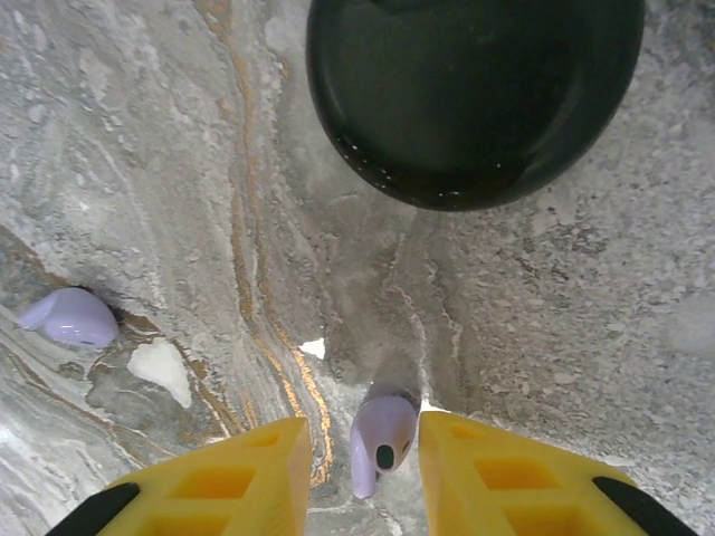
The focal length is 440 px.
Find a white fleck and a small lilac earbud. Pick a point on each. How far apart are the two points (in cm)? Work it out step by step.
White fleck: at (154, 362), depth ~ 12.1 cm
Small lilac earbud: at (75, 318), depth ~ 11.0 cm
Offset in the image plane ~ 2.0 cm
Depth offset = 12.1 - 11.0 = 1.1 cm
Straight-line distance = sqrt(offset in the image plane**2 + depth offset**2) = sqrt(2.0**2 + 1.1**2) = 2.3 cm
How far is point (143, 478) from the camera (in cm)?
6.6
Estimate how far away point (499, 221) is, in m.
0.085
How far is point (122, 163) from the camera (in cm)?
10.4
